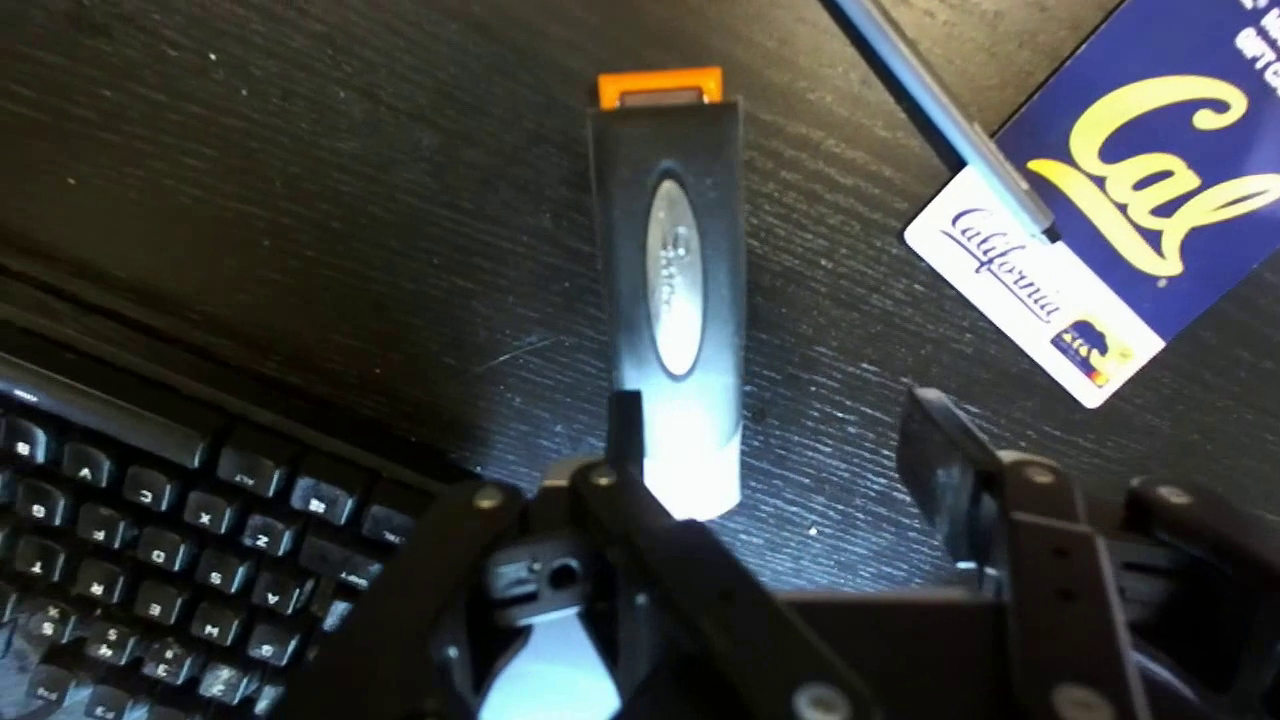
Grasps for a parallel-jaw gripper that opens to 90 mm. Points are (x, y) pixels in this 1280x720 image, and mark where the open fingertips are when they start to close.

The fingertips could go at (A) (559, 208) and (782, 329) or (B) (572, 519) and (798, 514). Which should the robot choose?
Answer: A

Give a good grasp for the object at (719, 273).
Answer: [[572, 322], [781, 310]]

